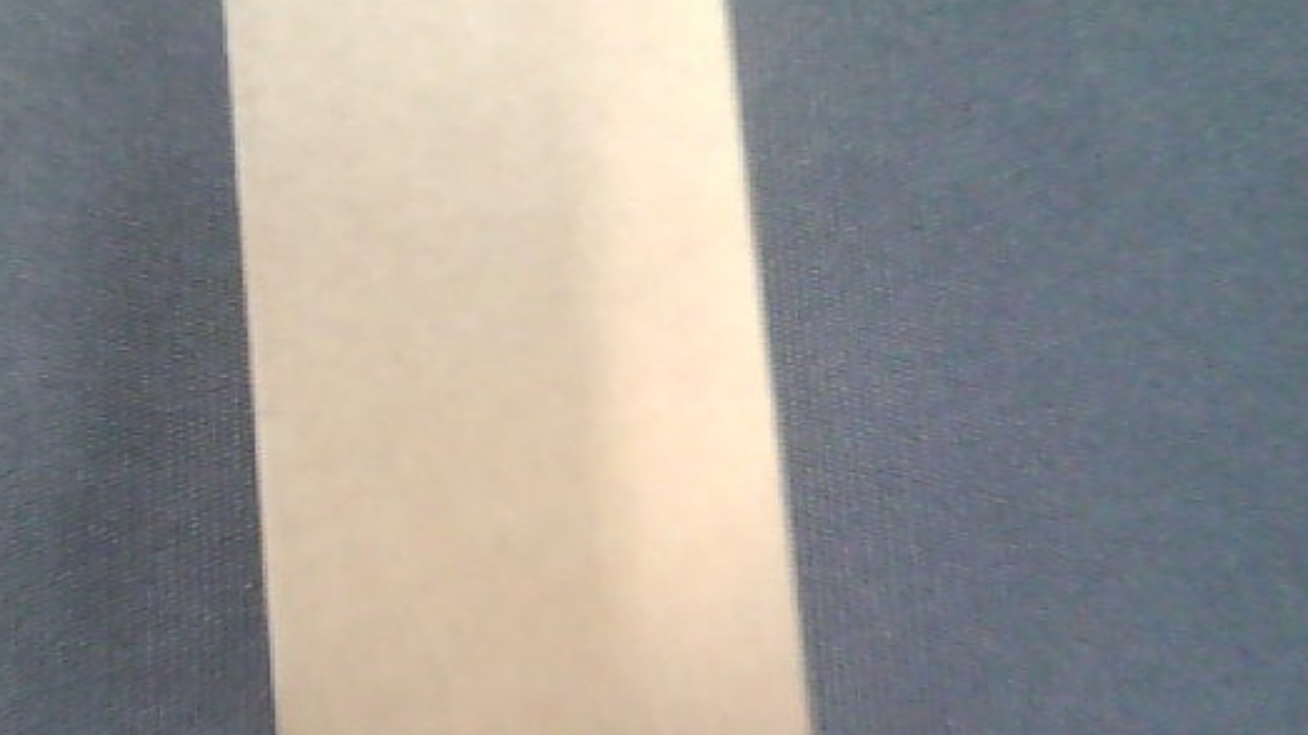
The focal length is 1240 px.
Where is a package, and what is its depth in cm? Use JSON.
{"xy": [523, 571], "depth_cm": 12.0}
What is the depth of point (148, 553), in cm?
26.8
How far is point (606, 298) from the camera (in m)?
0.124
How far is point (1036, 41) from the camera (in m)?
0.280
